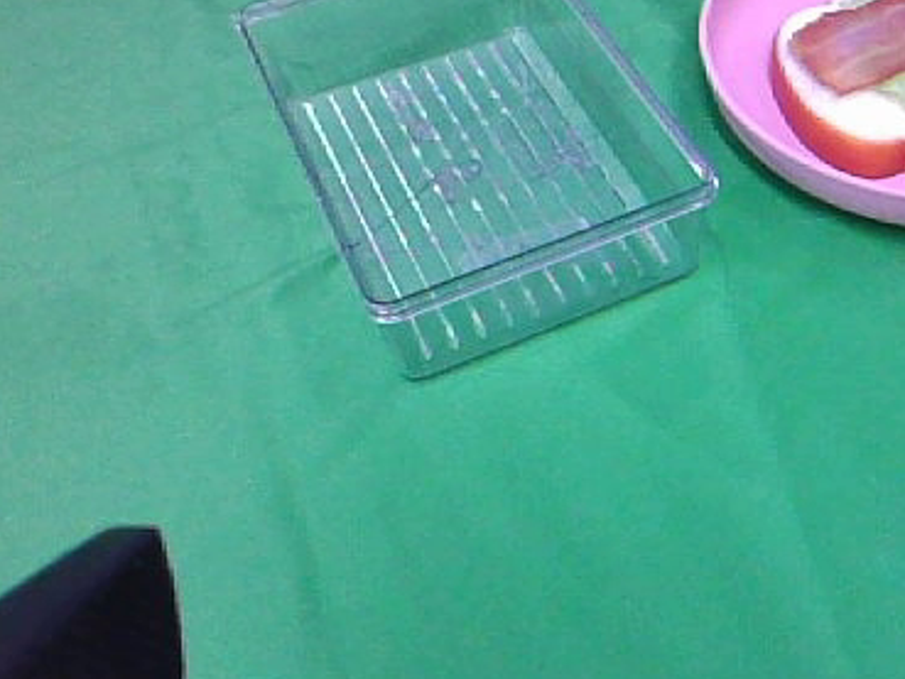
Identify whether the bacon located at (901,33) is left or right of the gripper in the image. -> right
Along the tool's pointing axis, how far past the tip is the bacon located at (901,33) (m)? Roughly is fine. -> 0.41 meters
